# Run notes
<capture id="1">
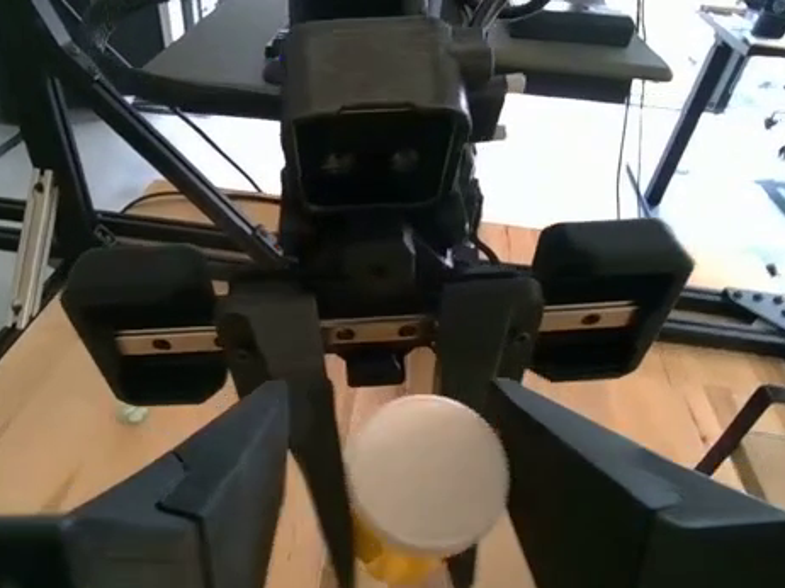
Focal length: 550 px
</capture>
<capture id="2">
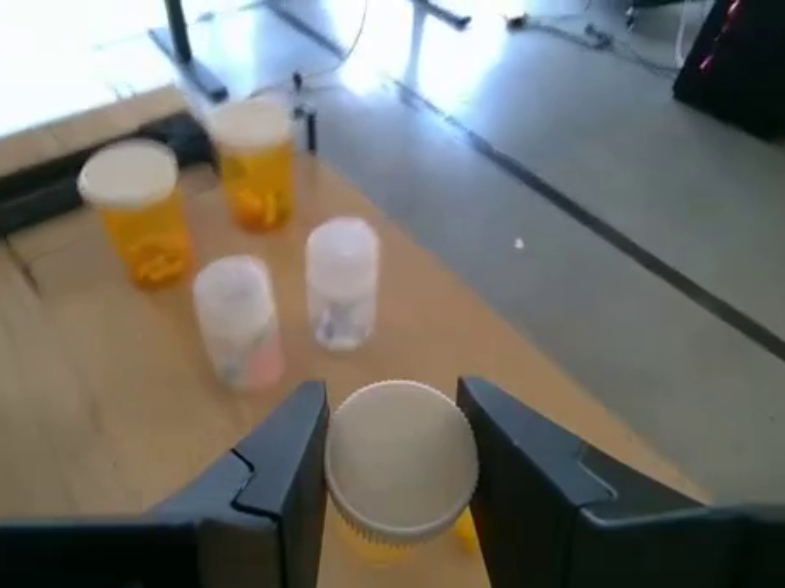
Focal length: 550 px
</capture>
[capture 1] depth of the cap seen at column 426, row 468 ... 9.1 centimetres
